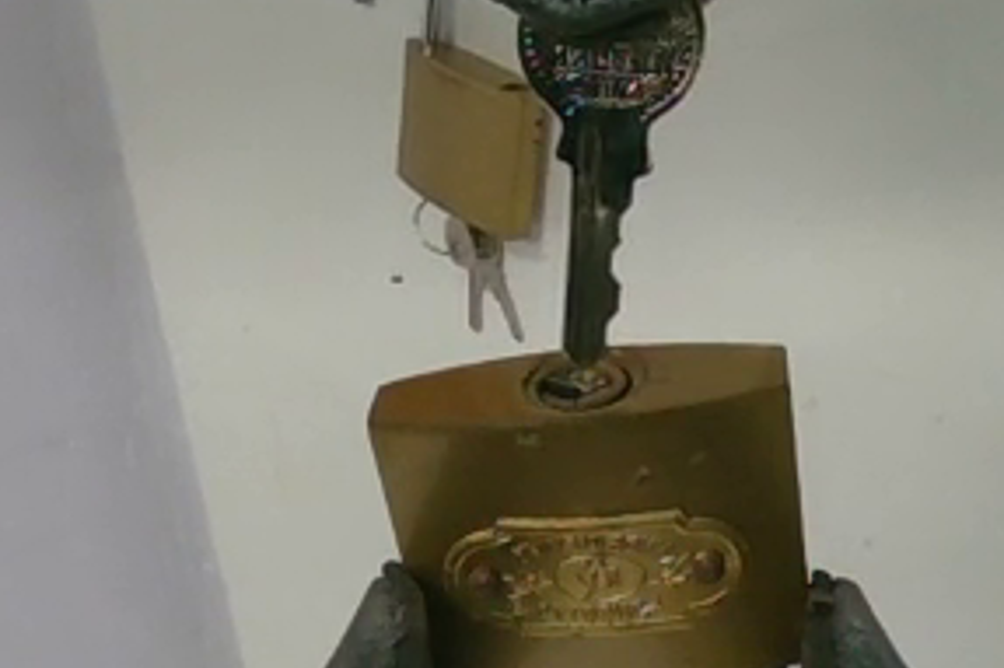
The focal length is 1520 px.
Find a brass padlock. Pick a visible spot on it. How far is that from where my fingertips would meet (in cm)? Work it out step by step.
Where the fingertips would meet: pixel (632, 590), depth ≈ 14.9 cm
Brass padlock: pixel (592, 501), depth ≈ 13.1 cm
Forward = object depth − fingertip depth = 13.1 − 14.9 = -1.8 cm
Right of the fingertips ≈ -0.3 cm
Down from the fingertips ≈ -1.0 cm
Total distance = √(forward² + right² + down²) = √((-1.8)² + (-0.3)² + (-1.0)²) = 2.1 cm
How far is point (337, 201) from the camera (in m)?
0.601
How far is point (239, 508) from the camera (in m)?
0.733
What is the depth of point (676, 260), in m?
0.467
